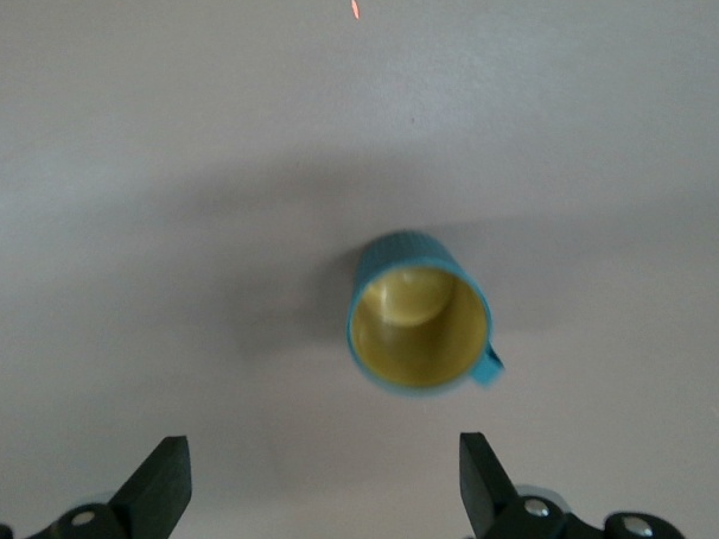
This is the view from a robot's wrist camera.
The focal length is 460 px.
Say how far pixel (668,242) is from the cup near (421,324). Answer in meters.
0.191 m

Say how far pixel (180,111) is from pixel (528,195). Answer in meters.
0.254 m

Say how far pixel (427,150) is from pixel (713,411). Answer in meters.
0.319 m

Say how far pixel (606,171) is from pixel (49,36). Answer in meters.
0.397 m

